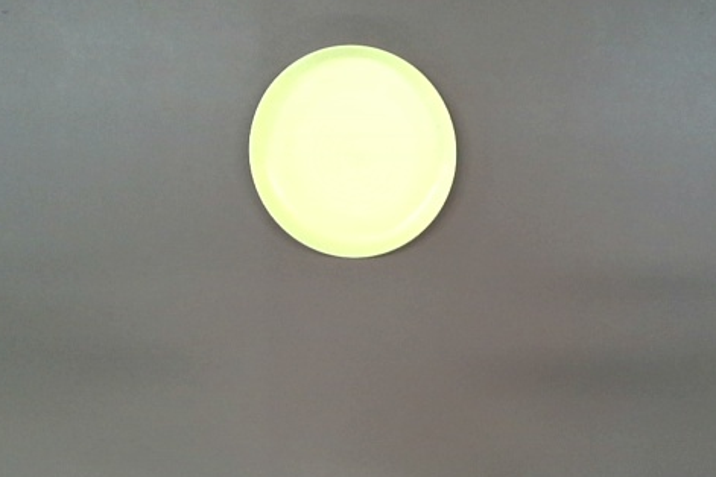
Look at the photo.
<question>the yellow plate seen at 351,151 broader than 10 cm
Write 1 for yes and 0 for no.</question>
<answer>1</answer>
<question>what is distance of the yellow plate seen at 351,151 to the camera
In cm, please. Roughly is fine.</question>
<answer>The camera is 54 cm from the yellow plate seen at 351,151.</answer>
